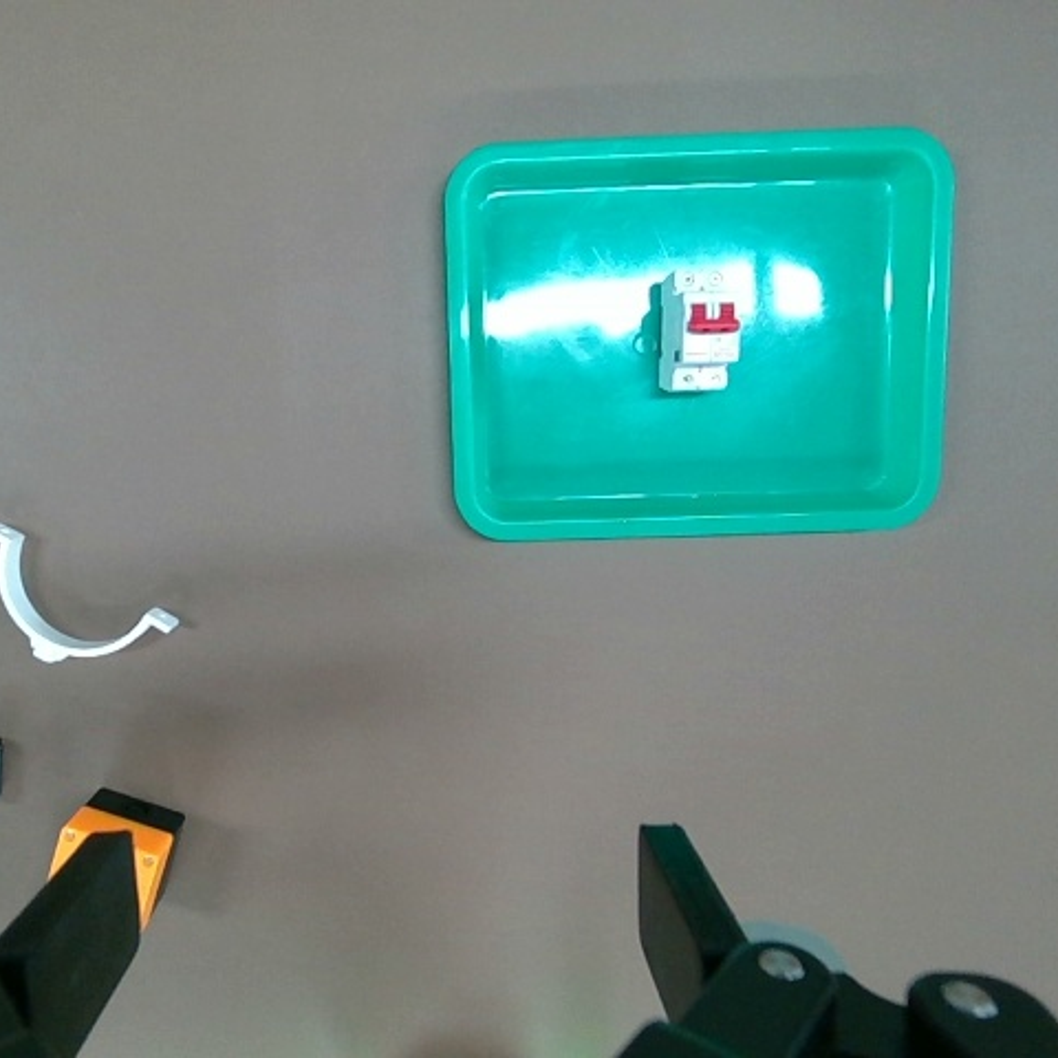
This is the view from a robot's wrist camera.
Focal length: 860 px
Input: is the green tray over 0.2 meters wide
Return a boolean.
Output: True
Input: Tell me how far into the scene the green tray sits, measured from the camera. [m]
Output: 0.584
